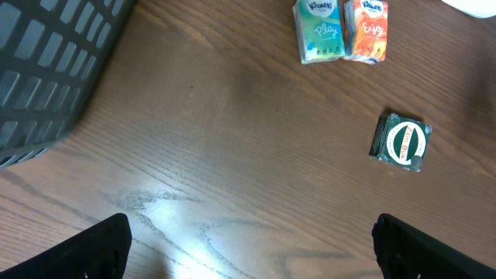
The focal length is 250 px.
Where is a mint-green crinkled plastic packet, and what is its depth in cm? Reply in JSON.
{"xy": [318, 15], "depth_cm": 29.9}
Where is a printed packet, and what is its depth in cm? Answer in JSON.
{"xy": [366, 12], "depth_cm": 30.2}
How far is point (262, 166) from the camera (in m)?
0.33
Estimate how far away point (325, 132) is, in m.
0.34
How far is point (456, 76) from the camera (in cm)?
35.7
